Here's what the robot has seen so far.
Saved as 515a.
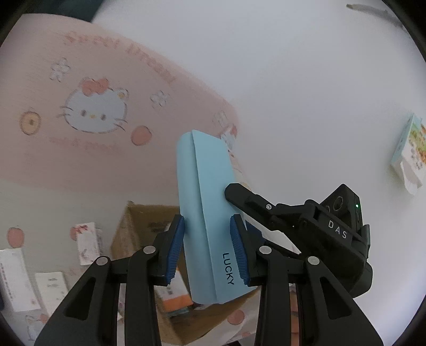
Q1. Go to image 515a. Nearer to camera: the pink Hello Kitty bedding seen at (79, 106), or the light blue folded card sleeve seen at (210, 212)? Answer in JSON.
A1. {"answer": "light blue folded card sleeve"}

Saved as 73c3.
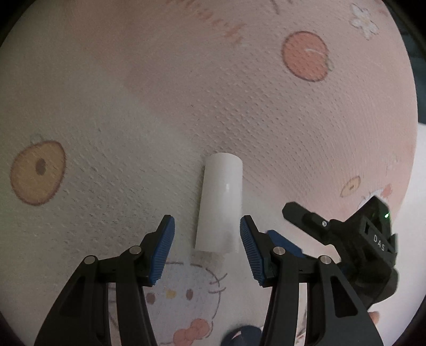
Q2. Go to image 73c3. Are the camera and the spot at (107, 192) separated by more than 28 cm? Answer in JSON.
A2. {"answer": false}

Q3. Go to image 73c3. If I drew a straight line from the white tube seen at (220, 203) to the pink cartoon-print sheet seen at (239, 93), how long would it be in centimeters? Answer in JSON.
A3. {"answer_cm": 12.5}

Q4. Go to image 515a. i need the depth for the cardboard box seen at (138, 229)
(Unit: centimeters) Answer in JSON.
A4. {"answer_cm": 28.6}

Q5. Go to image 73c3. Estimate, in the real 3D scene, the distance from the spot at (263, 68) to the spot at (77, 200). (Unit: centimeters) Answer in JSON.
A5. {"answer_cm": 22.2}

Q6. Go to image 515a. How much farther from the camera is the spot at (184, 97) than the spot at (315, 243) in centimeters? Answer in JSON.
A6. {"answer_cm": 37.4}

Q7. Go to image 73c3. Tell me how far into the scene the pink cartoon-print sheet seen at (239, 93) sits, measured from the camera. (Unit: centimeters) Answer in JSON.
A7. {"answer_cm": 16.9}

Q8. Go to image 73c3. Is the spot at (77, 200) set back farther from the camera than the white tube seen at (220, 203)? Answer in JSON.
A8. {"answer": false}

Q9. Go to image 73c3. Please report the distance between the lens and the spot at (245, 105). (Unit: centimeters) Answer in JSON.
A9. {"answer_cm": 17.7}

